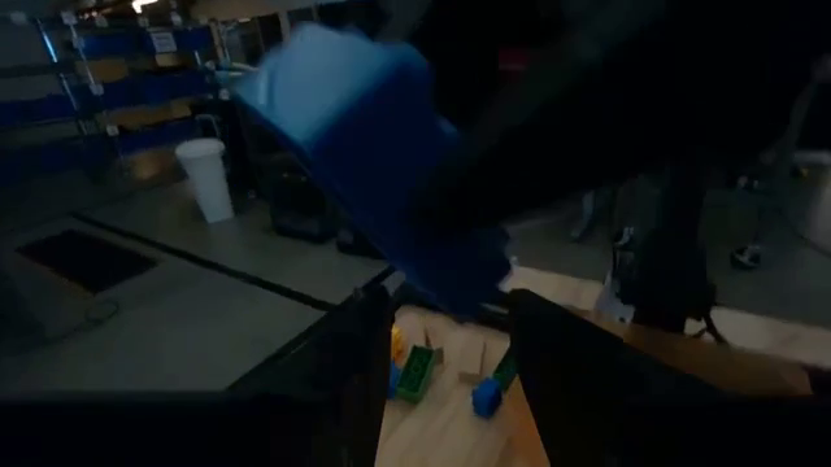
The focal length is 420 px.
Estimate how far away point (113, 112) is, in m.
3.64
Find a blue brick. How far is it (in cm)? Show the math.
Pixel: (486, 398)
Endpoints: (474, 411), (499, 386)
Span in the image = √((499 - 474)² + (411 - 386)²) = 35 px
Actual span ≈ 4.0 cm
Depth = focal length × actual span / span in the image = 420 × 4.0 / 35 = 48.0 cm
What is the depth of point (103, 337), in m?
2.15
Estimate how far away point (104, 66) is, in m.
3.53
